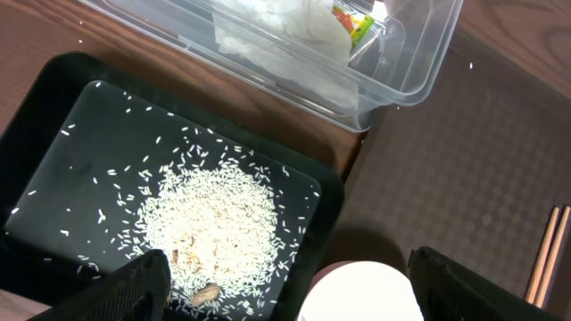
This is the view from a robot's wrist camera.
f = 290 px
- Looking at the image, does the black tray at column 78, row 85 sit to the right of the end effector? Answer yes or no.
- No.
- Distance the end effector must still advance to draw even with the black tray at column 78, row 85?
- Approximately 195 mm.
